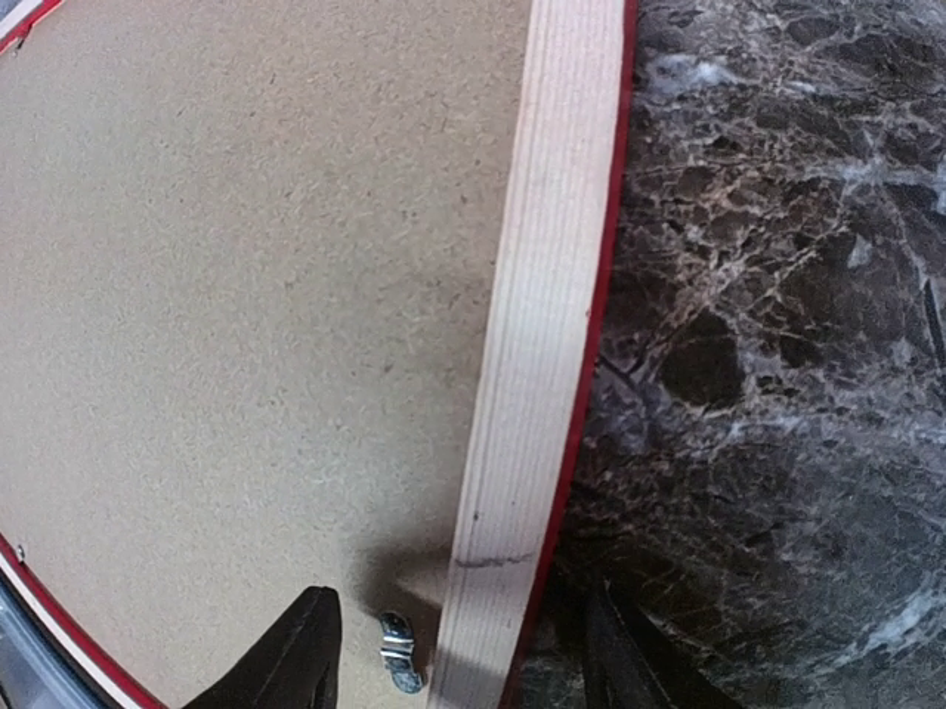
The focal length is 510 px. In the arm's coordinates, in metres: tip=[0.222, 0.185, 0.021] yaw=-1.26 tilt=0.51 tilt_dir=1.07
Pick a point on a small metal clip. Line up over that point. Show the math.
Small metal clip: pixel (399, 635)
Going straight down, the gripper lands at: (463, 609)
Error right in the picture ≈ -0.018 m
Error up in the picture ≈ -0.016 m
Picture right, in the arm's axes = (cos(yaw), sin(yaw)) = (cos(-1.26), sin(-1.26)) = (0.306, -0.952)
Picture up, in the arm's axes = (-sin(yaw), cos(yaw)) = (0.952, 0.306)
Move = error right × picture right + error up × picture up = -0.018 × (0.306, -0.952) + (-0.016) × (0.952, 0.306) = (-0.021, 0.012) m
Target = tip + move = (0.222, 0.185) + (-0.021, 0.012) = (0.201, 0.197) m
Distance to move = √((-0.021)² + 0.012²) = 0.024 m
Already lined up (within 0.02 m)? 0.024 ≥ 0.02, so no
